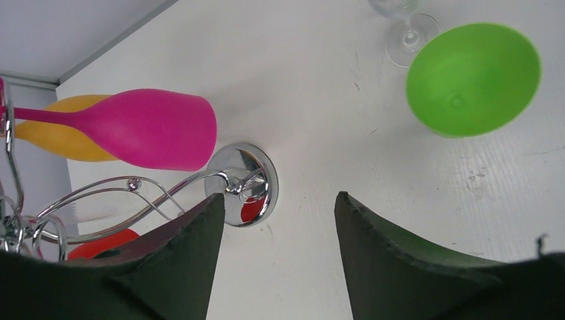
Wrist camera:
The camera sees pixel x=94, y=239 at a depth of 306 millimeters.
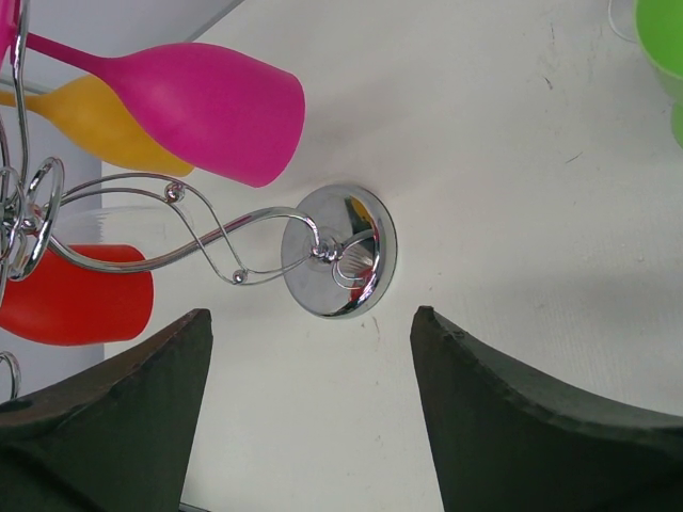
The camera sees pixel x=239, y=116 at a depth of 279 millimeters.
